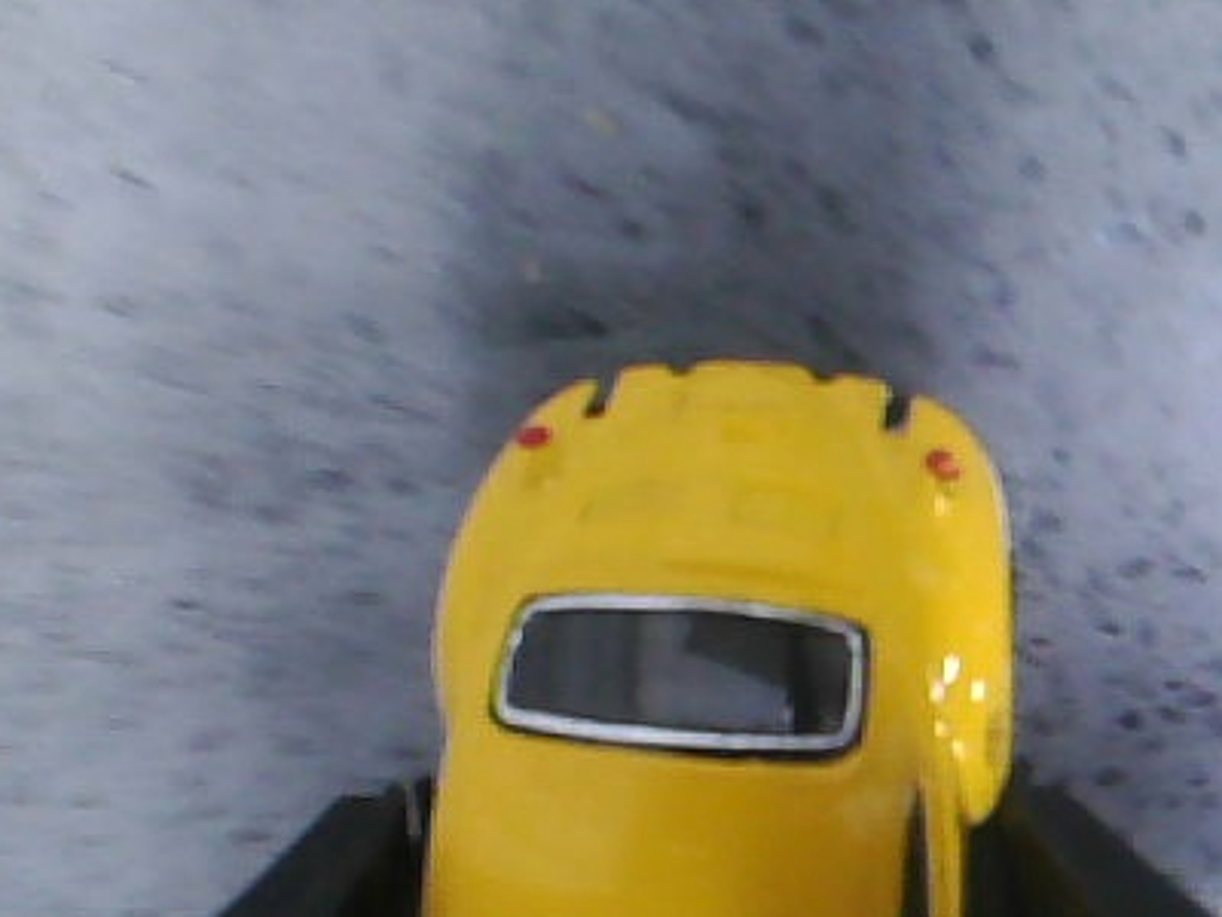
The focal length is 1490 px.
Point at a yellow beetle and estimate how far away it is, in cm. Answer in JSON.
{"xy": [728, 606], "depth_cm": 10.6}
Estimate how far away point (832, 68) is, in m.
0.143
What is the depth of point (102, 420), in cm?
17.0
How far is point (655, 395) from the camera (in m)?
0.117
